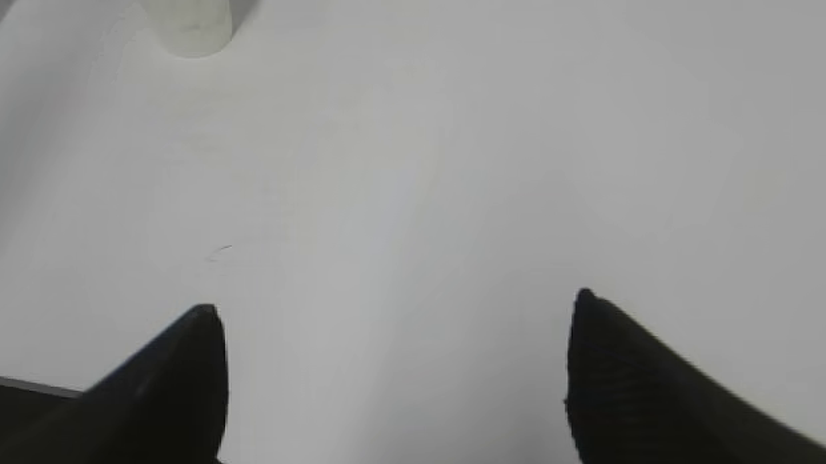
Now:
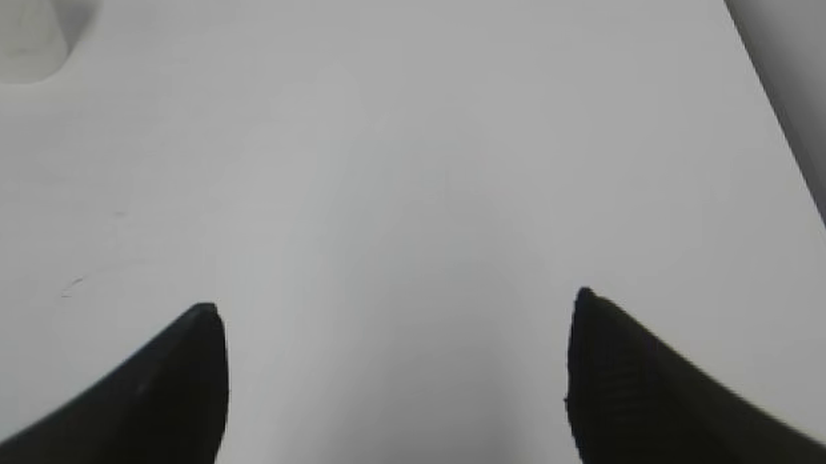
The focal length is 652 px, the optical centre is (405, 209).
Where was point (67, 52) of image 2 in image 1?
[232, 33]
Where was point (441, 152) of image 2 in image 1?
[578, 172]
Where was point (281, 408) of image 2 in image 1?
[394, 401]
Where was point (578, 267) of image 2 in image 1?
[713, 311]
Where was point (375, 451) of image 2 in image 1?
[481, 461]
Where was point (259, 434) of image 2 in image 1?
[371, 422]
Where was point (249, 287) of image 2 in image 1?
[375, 278]
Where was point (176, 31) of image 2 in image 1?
[332, 23]
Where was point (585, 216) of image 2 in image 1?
[726, 259]
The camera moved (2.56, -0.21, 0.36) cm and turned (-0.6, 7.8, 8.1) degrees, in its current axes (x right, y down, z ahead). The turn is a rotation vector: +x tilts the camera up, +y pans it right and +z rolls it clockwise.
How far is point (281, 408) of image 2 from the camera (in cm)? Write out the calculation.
In image 1: (394, 401)
Lens distortion: small
Without the rotation = (394, 401) rotated by (0.6, -7.8, -8.1) degrees = (332, 401)
Disparity in x = 332 − 281 = 51 px
Pixels from centre = 332 − 405 = -73 px
Depth = (focal length × move right − pixels from centre × move ahead) ÷ disparity = (652 × 2.56 − (-73) × 0.36) ÷ 51 = (1669.12 − (-26.28)) ÷ 51 = 1695.4 ÷ 51 = 33.2 cm
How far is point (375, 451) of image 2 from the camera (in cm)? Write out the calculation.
In image 1: (481, 461)
Lens distortion: small
Without the rotation = (481, 461) rotated by (0.6, -7.8, -8.1) degrees = (426, 444)
Disparity in x = 426 − 375 = 51 px
Pixels from centre = 426 − 405 = 21 px
Depth = (focal length × move right − pixels from centre × move ahead) ÷ disparity = (652 × 2.56 − 21 × 0.36) ÷ 51 = (1669.12 − 7.56) ÷ 51 = 1661.56 ÷ 51 = 32.6 cm
